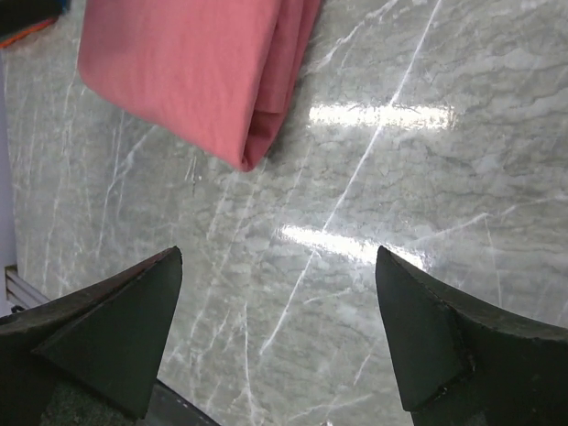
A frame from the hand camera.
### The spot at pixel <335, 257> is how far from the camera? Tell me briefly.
I'd say 0.270 metres.

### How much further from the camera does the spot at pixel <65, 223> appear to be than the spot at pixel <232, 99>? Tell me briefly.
0.278 metres behind.

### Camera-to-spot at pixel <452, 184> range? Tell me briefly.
The depth is 0.216 metres.

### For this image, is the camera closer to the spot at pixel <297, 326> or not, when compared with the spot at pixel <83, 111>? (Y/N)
Y

